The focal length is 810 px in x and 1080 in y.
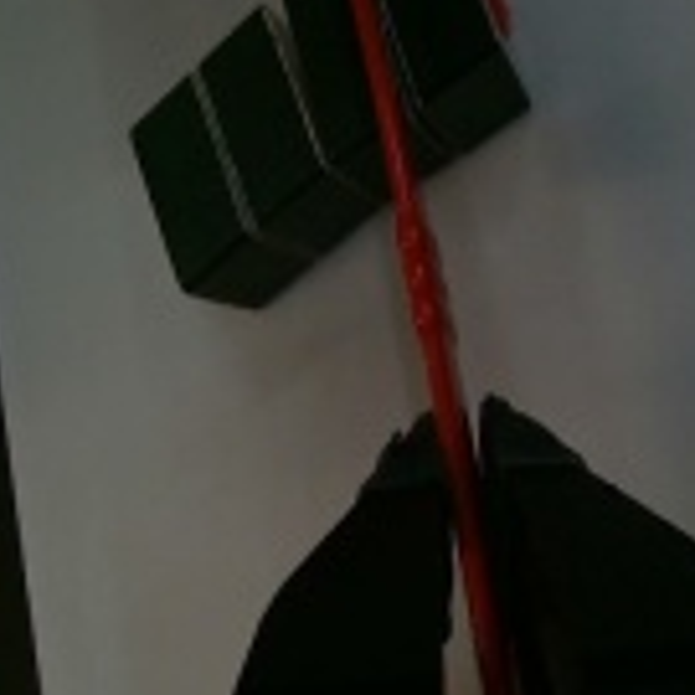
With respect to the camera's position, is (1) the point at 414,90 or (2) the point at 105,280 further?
(2) the point at 105,280

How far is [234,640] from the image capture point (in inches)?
9.14

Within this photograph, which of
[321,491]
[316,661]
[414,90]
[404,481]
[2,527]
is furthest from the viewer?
[2,527]

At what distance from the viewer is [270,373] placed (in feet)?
0.758

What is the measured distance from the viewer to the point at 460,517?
0.384 feet

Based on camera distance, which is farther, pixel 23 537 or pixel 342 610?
pixel 23 537

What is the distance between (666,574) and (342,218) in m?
0.140

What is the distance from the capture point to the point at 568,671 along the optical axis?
80mm

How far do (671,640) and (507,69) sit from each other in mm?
129

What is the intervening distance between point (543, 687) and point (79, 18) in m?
0.221

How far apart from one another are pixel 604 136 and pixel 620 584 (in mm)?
132

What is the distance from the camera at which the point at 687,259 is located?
0.613ft

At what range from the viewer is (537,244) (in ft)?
0.662

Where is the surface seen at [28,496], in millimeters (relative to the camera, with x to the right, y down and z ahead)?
(-99, 35, 263)

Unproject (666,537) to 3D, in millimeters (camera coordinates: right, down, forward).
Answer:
(37, 17, 90)

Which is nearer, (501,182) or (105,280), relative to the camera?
(501,182)

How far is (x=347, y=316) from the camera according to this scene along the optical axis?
0.222 m

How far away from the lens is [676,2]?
190 millimetres

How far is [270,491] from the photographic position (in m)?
0.230

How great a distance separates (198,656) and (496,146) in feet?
0.448

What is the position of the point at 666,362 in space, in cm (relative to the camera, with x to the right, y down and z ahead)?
(7.8, 0.3, 18.8)

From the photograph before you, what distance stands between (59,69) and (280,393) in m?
0.110

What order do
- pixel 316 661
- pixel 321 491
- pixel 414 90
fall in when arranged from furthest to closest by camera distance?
pixel 321 491, pixel 414 90, pixel 316 661
